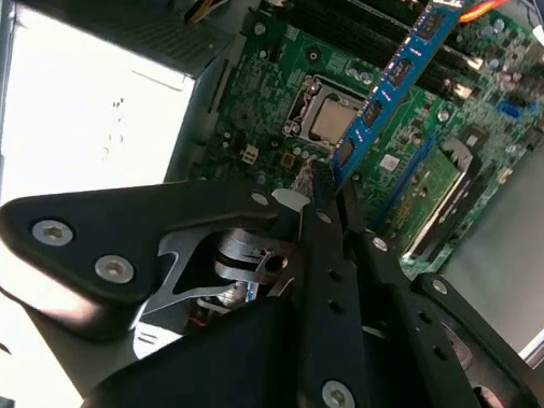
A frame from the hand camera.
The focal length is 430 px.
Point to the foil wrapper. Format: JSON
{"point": null}
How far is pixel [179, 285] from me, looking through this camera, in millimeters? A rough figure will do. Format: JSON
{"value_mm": 104}
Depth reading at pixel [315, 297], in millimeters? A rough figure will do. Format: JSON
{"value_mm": 85}
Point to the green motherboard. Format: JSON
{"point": [276, 61]}
